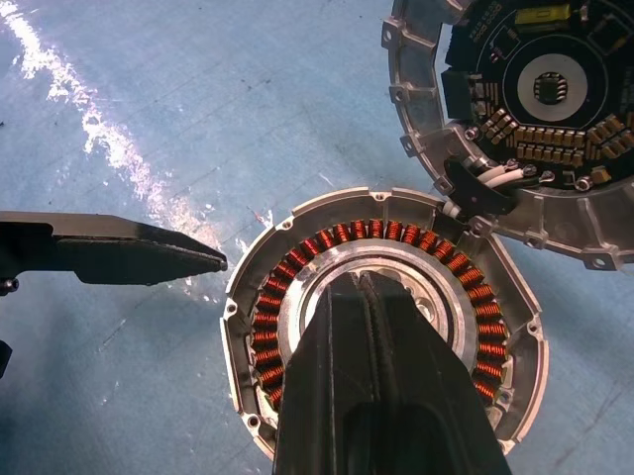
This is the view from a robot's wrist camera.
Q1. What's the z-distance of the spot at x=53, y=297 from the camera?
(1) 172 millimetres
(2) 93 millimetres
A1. 1

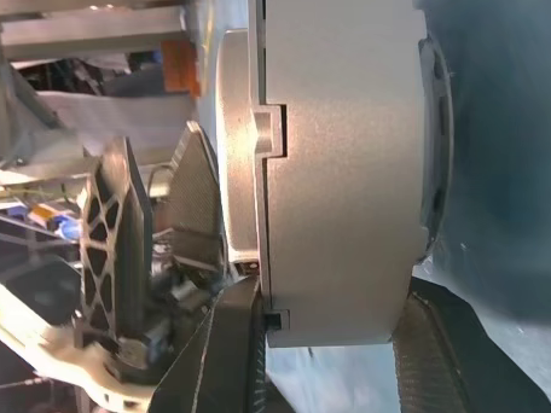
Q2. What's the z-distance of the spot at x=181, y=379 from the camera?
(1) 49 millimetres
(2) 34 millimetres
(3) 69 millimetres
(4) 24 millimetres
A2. 3

